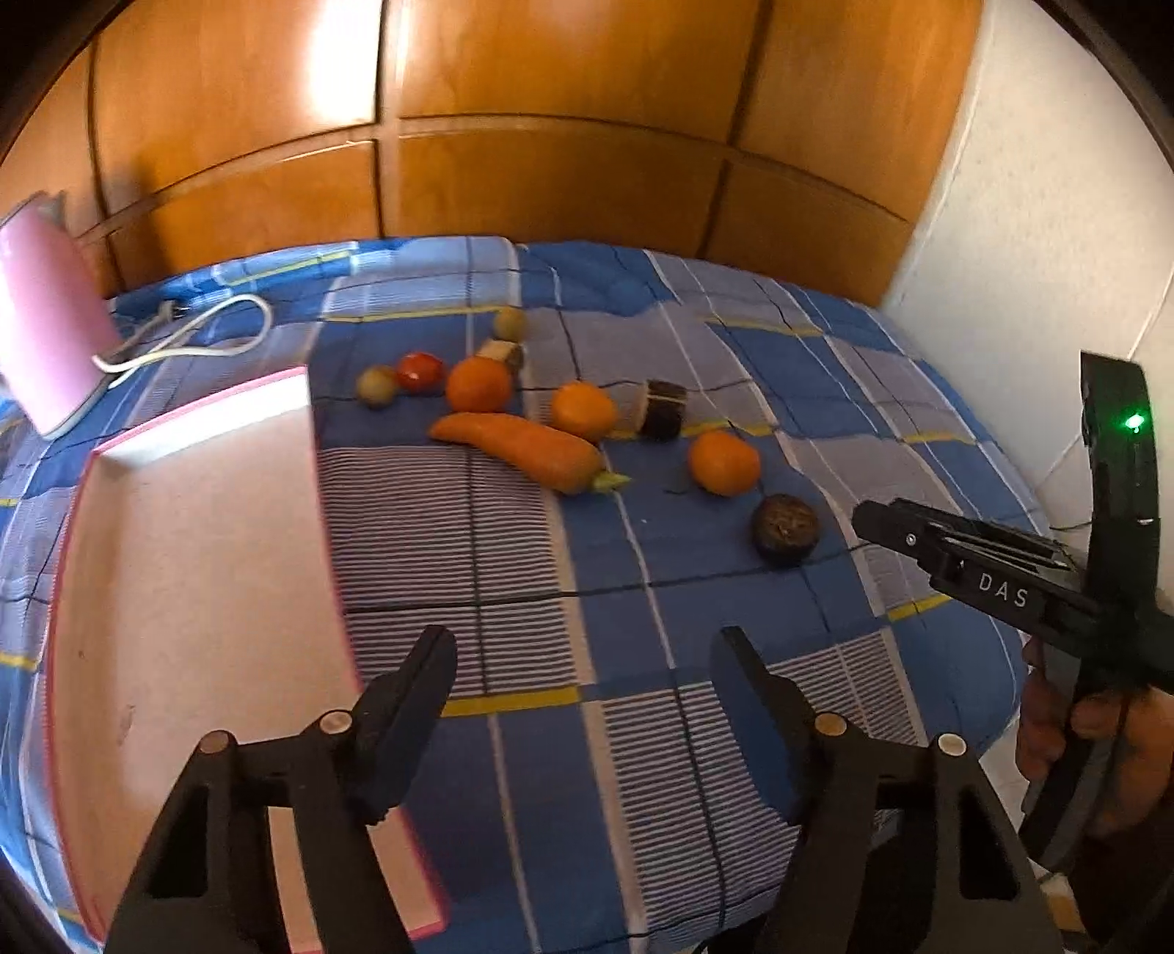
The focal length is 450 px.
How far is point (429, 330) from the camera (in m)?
0.325
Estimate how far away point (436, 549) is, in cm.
20.9
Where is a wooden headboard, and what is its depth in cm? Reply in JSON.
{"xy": [558, 184], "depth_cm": 39.9}
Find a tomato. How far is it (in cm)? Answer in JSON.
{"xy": [420, 369], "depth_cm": 26.8}
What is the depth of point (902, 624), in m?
0.214
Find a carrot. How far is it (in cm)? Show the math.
Location: (525, 448)
Edge pixels: (521, 470), (541, 425)
Size in the image = √((541 - 521)² + (470 - 425)²) = 49 px
Real size ≈ 2.6 cm
Depth = focal length × real size / size in the image = 450 × 2.6 / 49 = 23.9 cm
